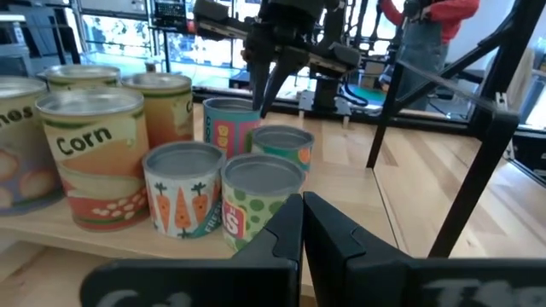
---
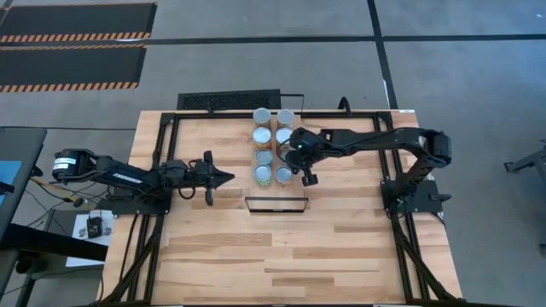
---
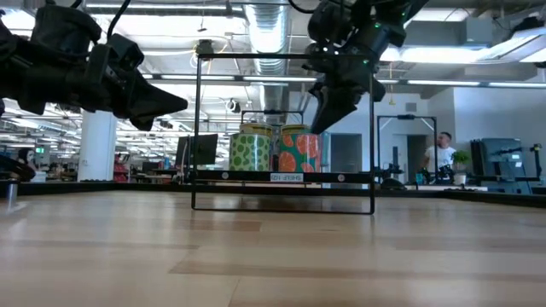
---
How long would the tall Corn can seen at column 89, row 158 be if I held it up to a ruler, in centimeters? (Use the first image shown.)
11.8 cm
